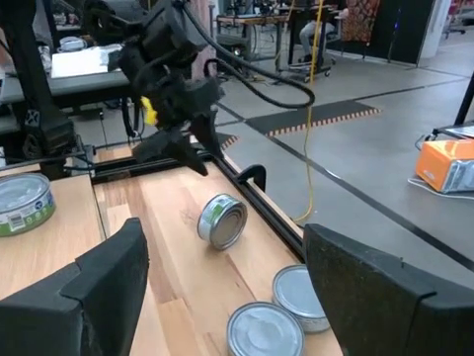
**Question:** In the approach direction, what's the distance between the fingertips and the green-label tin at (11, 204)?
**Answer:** That'd be 211 millimeters.

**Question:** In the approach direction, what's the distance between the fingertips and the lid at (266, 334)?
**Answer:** That'd be 180 millimeters.

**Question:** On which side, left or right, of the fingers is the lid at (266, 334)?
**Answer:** My answer: right.

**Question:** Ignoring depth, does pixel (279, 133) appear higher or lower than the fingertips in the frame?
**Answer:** In the frame, pixel (279, 133) appears higher than the fingertips.

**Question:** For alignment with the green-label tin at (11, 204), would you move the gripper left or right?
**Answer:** I'm going with left.

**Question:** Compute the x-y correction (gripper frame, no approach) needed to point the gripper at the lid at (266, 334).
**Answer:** You'd move 64 millimeters right and 232 millimeters down.

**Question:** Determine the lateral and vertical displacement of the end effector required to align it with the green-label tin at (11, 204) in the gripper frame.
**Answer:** Shift 210 millimeters left and 86 millimeters down.

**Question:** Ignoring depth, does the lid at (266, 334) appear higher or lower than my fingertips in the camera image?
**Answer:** The lid at (266, 334) is lower in the camera image.

